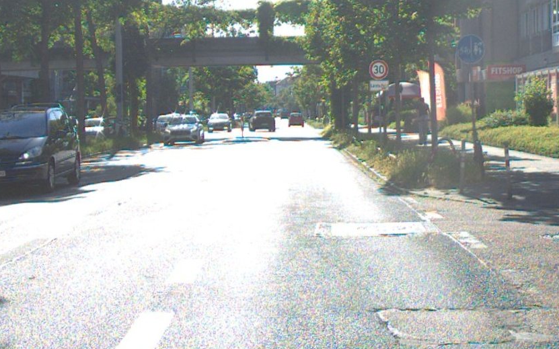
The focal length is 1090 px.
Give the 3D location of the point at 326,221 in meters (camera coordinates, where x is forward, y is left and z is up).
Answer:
(14.66, -0.63, -0.60)

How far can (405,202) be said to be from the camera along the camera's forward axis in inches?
710

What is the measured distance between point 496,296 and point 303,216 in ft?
23.0

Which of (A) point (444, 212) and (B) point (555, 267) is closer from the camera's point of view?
(B) point (555, 267)

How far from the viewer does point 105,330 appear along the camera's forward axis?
758cm

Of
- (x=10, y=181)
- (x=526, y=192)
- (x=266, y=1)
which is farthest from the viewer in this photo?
(x=266, y=1)

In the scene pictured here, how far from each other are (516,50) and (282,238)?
1994 inches

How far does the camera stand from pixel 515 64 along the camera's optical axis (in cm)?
5572

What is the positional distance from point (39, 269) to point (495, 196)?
10.5 m

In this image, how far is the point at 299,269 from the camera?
10.3 metres

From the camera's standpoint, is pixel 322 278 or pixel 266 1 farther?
pixel 266 1

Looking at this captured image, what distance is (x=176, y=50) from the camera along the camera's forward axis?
2805 inches

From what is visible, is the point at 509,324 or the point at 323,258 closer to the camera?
the point at 509,324

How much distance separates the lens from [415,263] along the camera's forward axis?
10434 mm

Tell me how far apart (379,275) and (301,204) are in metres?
8.20

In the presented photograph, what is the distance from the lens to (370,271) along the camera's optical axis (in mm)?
10143

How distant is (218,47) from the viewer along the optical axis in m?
71.9

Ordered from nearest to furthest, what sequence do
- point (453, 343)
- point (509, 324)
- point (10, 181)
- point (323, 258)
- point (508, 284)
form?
point (453, 343), point (509, 324), point (508, 284), point (323, 258), point (10, 181)

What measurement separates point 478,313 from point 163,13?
57.0 m

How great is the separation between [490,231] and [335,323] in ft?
18.1

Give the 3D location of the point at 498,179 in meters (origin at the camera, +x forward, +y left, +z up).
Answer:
(22.04, -4.46, -0.09)

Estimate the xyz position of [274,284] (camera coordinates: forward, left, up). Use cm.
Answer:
(950, 4, -90)

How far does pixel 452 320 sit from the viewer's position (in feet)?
26.0
